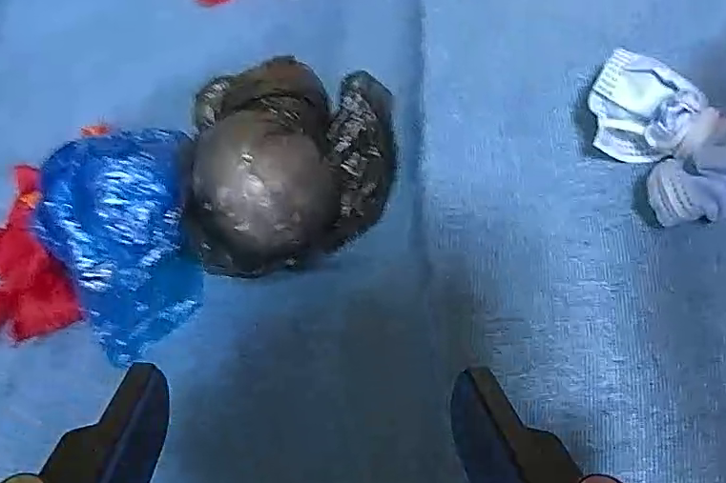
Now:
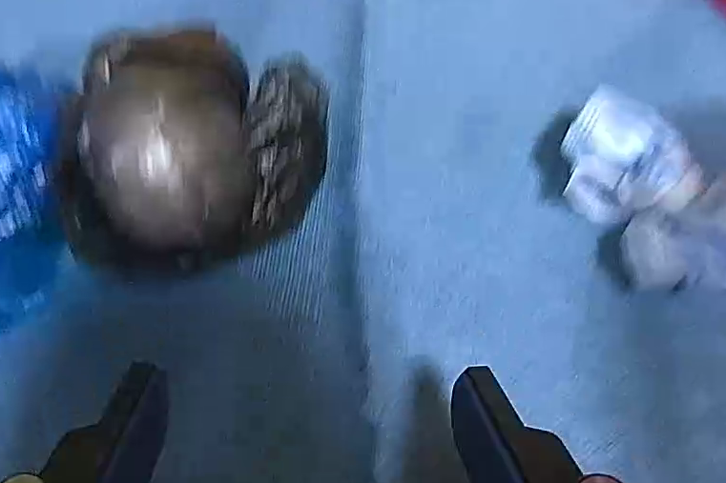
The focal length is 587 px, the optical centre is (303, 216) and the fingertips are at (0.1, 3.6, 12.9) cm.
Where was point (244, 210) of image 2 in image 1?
[335, 208]
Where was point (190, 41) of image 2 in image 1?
[273, 74]
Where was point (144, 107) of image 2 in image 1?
[238, 148]
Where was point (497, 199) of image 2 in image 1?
[542, 163]
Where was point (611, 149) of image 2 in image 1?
[631, 104]
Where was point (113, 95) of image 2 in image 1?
[214, 142]
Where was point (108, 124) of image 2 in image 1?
[213, 167]
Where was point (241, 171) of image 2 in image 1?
[326, 179]
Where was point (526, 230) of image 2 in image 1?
[567, 187]
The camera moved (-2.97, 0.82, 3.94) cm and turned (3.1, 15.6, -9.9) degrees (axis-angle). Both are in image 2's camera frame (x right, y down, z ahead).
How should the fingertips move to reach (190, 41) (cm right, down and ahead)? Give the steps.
In image 1: (273, 74)
Lens distortion: small
With the camera's turn undone = (273, 74) rotated by (-3.1, -15.6, 9.9) degrees = (132, 84)
Parallax in x = 132 - 190 = -58 px
Pixels from centre = 132 - 303 = -171 px
Depth = (focal length · move right - pixels from centre · move ahead) / parallax = (587 · (-2.97) - (-171) · 3.94) / (-58) = (-1743.39 - (-673.74)) / (-58) = -1069.65 / (-58) = 18.4 cm
Right of the camera ≈ -3.7 cm
Down from the camera ≈ -5.7 cm
Offset = (right, down, depth) - fingertips = (-3.7, -5.7, 18.4) - (0.1, 3.6, 12.9) = (-3.8, -9.3, 5.5) cm
Would closing now pinch that exact spot? no
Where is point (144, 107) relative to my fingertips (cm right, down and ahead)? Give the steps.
In image 1: (238, 148)
Lens distortion: too large to triangulate
Depth ≈ 13.8 cm
Right of the camera ≈ -3.9 cm
Down from the camera ≈ -2.7 cm
Offset = (right, down, depth) - fingertips = (-3.9, -2.7, 13.8) - (0.1, 3.6, 12.9) = (-4.0, -6.3, 0.9) cm
Would closing now pinch that exact spot? no
